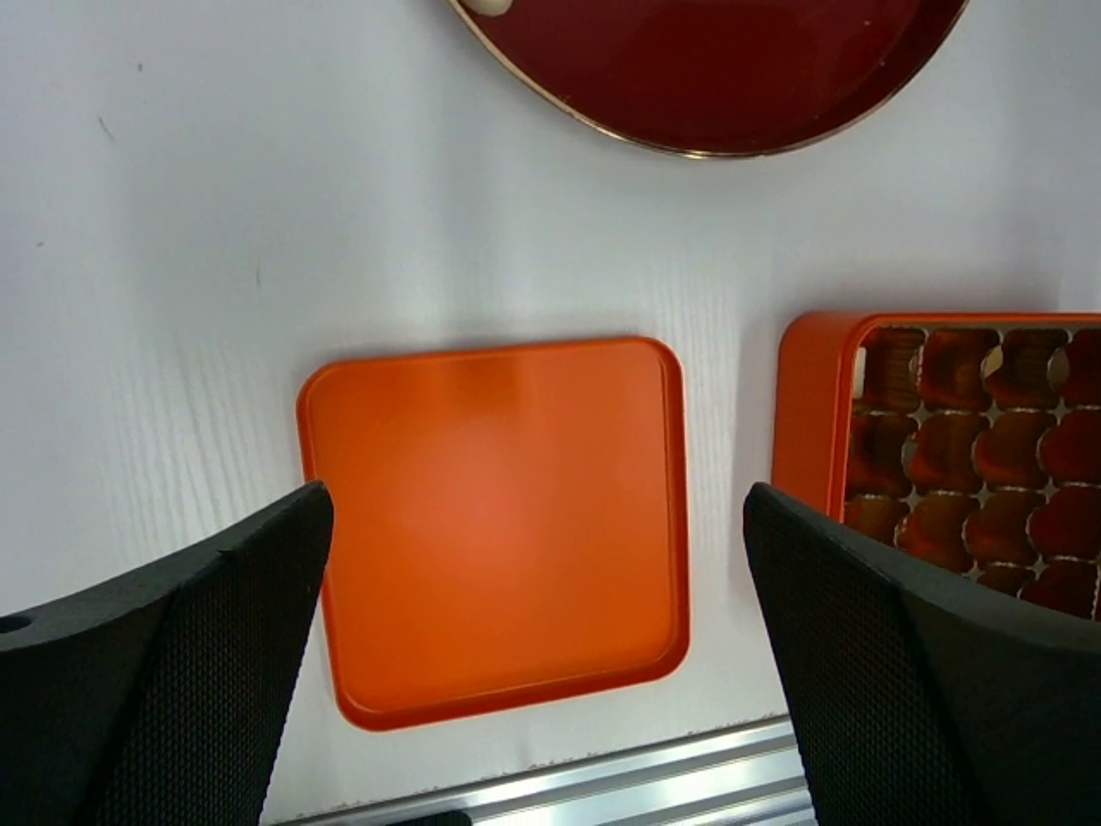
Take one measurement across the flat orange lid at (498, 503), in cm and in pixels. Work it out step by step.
Actual size ≈ 18.8 cm
Edge pixels: (485, 347), (516, 706)
Size in pixels = √((516 - 485)² + (706 - 347)²) = 360 px
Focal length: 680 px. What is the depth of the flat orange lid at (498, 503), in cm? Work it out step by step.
Depth = focal length · actual size / size in pixels = 680 · 18.8 / 360 = 35.5 cm
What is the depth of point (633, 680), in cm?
36.5
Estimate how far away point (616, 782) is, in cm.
38.2
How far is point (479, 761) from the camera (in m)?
0.36
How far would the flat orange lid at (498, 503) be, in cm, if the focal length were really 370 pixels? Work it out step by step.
Depth = focal length · actual size / size in pixels = 370 · 18.8 / 360 = 19.3 cm
